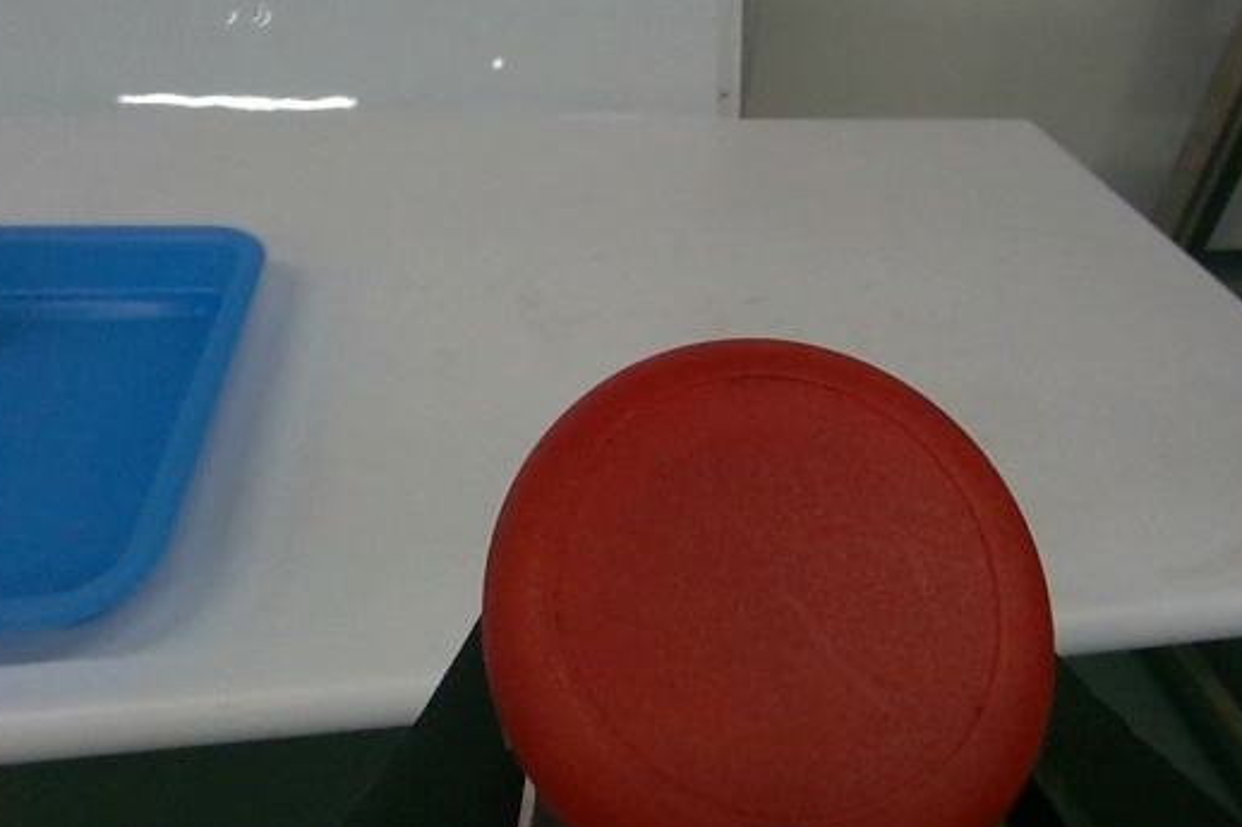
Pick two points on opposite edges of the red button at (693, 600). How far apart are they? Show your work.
Actual size ~ 3.7 cm
Endpoints: (485, 600), (1046, 600)
Size in pixels = 1046 - 485 = 561 px
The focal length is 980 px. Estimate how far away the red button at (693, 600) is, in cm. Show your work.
Distance = focal length * actual size / size in pixels = 980 * 3.7 / 561 = 6.5 cm
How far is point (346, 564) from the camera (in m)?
0.395
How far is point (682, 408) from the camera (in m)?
0.068
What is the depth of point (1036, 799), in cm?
6.5
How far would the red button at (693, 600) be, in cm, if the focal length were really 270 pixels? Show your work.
Distance = focal length * actual size / size in pixels = 270 * 3.7 / 561 = 1.8 cm
